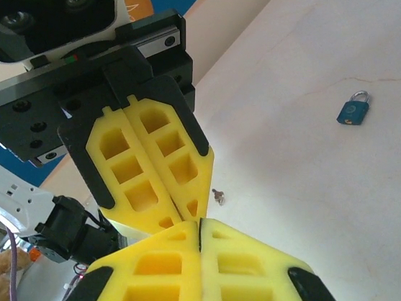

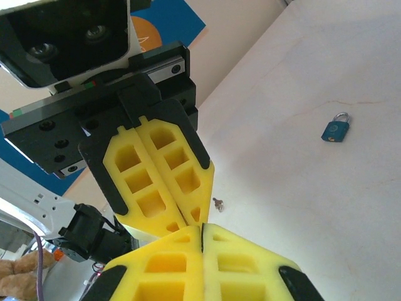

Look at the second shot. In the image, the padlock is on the right.
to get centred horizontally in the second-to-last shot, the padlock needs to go left.
